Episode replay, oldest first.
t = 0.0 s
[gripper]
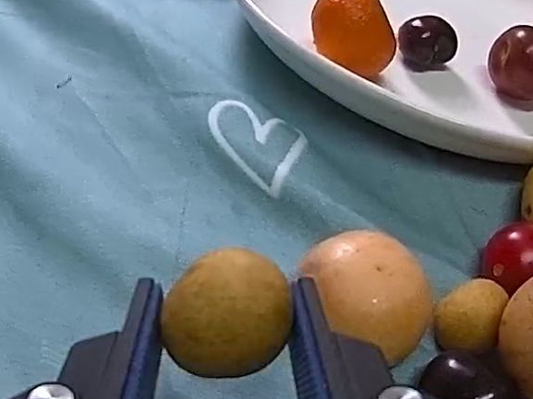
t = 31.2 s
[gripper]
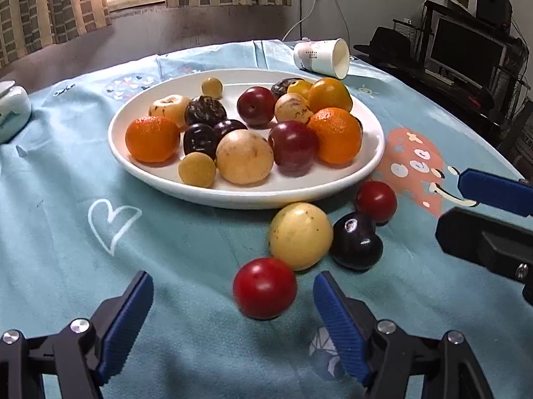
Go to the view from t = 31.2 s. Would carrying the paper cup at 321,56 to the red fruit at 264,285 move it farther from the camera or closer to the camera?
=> Closer
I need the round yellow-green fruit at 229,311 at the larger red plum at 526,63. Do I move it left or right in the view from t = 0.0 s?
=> Right
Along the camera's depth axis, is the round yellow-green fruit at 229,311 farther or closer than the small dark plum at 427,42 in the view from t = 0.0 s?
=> Closer
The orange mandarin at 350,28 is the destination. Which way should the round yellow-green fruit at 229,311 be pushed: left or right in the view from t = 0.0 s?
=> Right
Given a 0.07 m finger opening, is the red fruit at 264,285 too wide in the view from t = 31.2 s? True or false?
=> False
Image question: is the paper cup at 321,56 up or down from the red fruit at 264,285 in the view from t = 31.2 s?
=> Up
